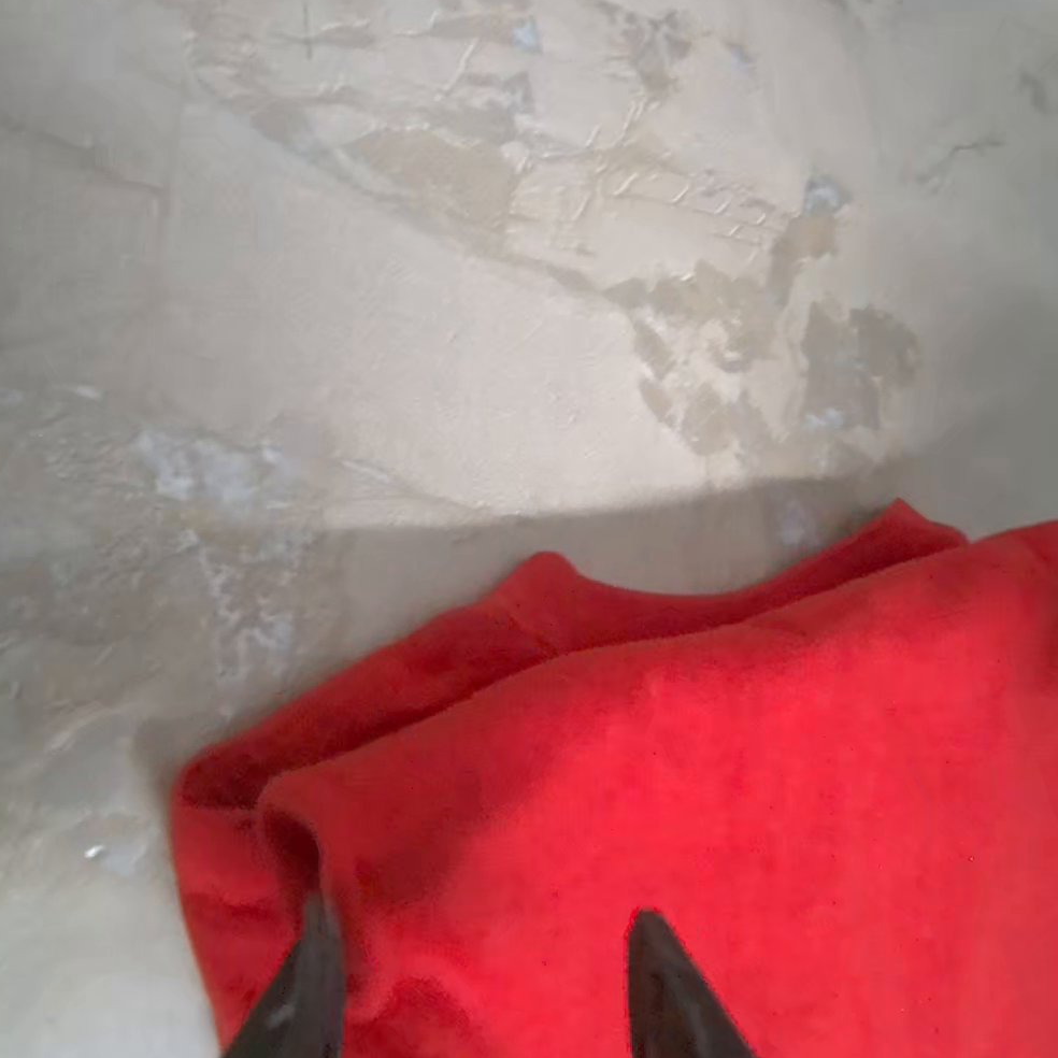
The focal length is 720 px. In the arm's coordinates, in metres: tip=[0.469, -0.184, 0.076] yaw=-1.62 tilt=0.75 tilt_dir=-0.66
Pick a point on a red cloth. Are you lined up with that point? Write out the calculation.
Red cloth: pixel (794, 760)
Where the gripper would land if lowered straight down: (398, 884)
Offset right in the image ≈ 0.092 m
Offset up in the image ≈ 0.011 m
Image right, in the arm's axes = (cos(yaw), sin(yaw)) = (cos(-1.62), sin(-1.62)) = (-0.049, -0.999)
Image up, in the arm's axes = (-sin(yaw), cos(yaw)) = (0.999, -0.049)
Move = offset right * image right + offset up * image up = 0.092 * (-0.049, -0.999) + 0.011 * (0.999, -0.049) = (0.006, -0.092) m
New position = tip + move = (0.469, -0.184) + (0.006, -0.092) = (0.475, -0.276) m
Length of the move = sqrt(0.006^2 + (-0.092)^2) = 0.092 m
Lined up (within 0.02 m)? 0.092 >= 0.02, so no
